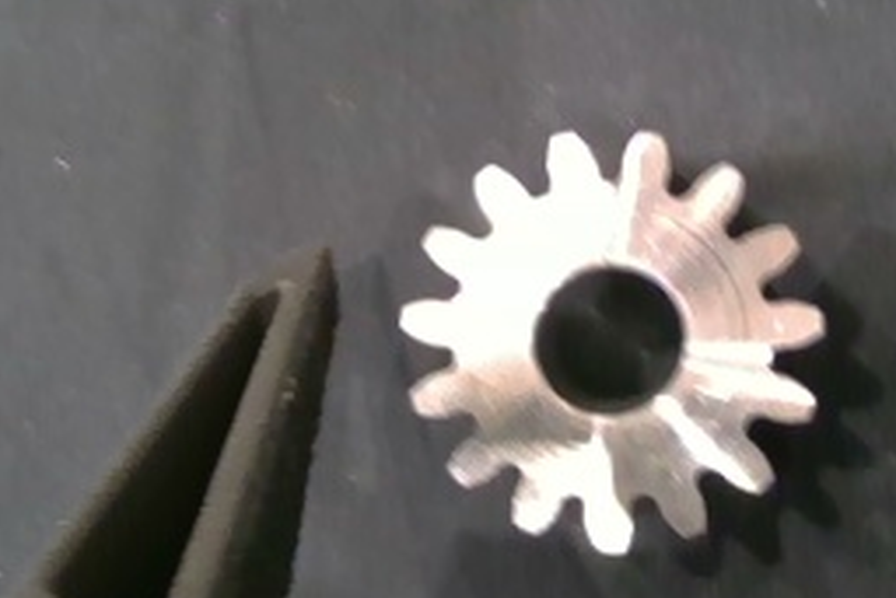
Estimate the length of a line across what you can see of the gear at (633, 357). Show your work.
Actual size ≈ 3.8 cm
Endpoints: (492, 234), (771, 478)
Apparent size = √((771 − 492)² + (478 − 234)²) = 371 px
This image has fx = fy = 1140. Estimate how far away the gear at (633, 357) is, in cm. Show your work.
Depth = focal length × actual size / apparent size = 1140 × 3.8 / 371 = 11.7 cm
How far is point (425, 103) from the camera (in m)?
0.141
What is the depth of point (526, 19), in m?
0.140
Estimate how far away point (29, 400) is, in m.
0.148
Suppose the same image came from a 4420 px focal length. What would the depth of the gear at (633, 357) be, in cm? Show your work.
Depth = focal length × actual size / apparent size = 4420 × 3.8 / 371 = 45.3 cm
